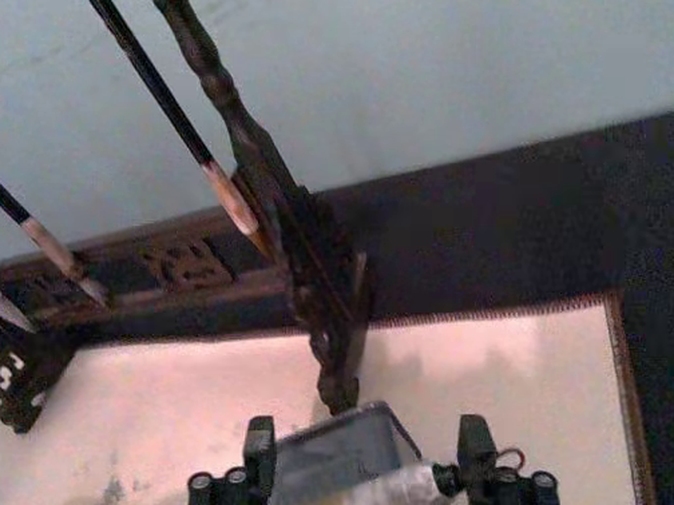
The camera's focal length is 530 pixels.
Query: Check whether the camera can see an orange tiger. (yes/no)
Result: no
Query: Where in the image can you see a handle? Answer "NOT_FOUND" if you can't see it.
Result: (379, 494)
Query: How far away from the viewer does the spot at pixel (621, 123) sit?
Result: about 34.9 cm
